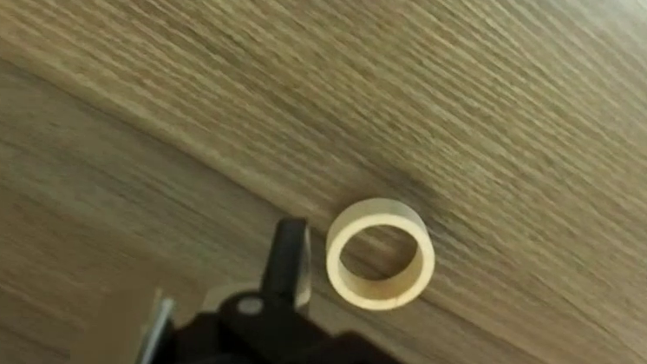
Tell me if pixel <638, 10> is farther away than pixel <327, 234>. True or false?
False
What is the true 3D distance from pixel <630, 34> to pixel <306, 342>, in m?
About 0.182 m
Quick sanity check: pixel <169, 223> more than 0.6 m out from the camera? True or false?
False
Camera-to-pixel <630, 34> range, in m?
About 0.221 m
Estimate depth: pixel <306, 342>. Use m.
About 0.103 m
